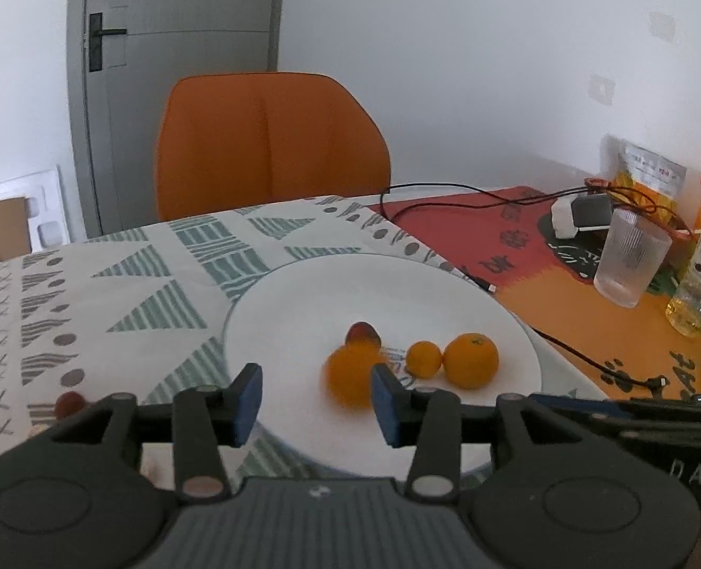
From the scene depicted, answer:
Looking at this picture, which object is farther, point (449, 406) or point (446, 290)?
point (446, 290)

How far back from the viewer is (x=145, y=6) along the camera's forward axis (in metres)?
1.040

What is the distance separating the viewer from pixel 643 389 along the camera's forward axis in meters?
0.280

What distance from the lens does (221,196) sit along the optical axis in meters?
0.634

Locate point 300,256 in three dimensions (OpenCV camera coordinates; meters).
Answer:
(-0.049, -0.027, 0.382)

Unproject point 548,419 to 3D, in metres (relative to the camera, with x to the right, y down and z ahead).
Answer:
(0.048, 0.032, 0.082)

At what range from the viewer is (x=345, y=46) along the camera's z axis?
1144 millimetres

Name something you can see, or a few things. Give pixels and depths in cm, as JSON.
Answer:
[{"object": "blurred round orange", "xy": [350, 376], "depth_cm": 22.2}, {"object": "white round plate", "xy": [291, 307], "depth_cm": 27.9}]

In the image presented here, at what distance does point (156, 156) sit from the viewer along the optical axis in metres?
0.534

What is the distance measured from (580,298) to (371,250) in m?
0.253

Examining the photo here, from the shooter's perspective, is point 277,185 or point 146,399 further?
point 277,185

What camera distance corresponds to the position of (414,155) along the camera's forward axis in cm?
106.1

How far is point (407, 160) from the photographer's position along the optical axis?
1091 mm

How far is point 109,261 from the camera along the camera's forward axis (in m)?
0.334

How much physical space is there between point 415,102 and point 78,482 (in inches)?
43.80

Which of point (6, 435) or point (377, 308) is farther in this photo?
point (377, 308)

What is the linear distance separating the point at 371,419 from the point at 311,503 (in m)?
0.176

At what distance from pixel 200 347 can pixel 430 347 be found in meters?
0.158
